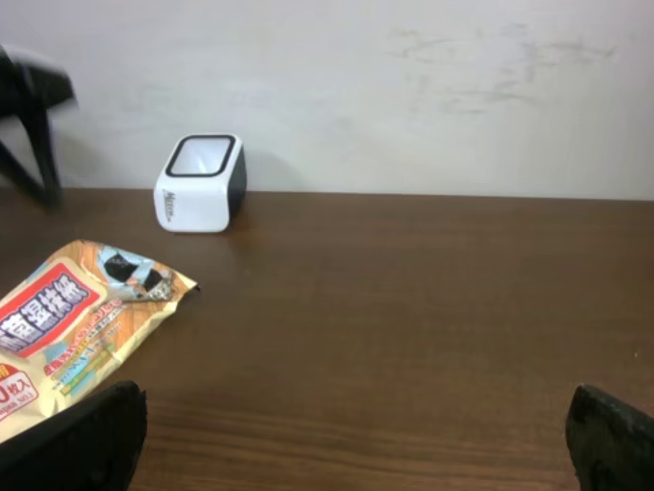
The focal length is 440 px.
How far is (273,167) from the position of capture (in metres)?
0.638

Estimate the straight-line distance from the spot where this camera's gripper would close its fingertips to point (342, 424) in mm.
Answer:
213

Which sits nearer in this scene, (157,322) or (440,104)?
(157,322)

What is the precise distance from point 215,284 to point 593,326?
348 millimetres

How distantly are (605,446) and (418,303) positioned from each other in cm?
32.5

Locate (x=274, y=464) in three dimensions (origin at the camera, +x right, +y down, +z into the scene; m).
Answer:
(-0.031, 0.132, 0.269)

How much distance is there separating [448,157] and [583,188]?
0.618 ft

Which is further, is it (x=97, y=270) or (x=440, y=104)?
(x=440, y=104)

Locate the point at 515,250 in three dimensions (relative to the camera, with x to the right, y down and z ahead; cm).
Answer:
(20.7, 0.5, 47.1)

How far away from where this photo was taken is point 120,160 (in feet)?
2.214

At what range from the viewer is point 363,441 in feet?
0.913

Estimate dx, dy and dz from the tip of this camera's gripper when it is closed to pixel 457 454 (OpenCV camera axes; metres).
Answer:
(0.074, 0.093, 0.170)

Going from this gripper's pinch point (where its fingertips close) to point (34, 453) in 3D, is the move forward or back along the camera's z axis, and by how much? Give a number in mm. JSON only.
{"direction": "back", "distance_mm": 28}

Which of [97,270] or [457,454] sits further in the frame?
[97,270]

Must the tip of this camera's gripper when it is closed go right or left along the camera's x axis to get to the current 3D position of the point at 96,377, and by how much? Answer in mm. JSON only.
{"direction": "left", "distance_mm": 174}

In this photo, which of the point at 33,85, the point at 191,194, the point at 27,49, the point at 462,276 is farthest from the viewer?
the point at 27,49

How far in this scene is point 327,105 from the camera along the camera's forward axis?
0.580m

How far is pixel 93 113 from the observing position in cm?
64.5

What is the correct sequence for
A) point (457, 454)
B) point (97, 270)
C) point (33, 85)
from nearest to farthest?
point (457, 454), point (33, 85), point (97, 270)

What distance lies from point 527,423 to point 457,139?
1.280 ft

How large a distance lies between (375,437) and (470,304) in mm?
165

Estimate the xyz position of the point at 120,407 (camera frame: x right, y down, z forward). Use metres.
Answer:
(-0.040, 0.032, 0.089)

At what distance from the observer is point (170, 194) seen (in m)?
0.525

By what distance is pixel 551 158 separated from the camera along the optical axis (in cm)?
56.3

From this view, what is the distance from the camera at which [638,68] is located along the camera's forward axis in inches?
19.32

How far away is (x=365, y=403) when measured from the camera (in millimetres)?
305

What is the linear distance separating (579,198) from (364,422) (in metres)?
0.468
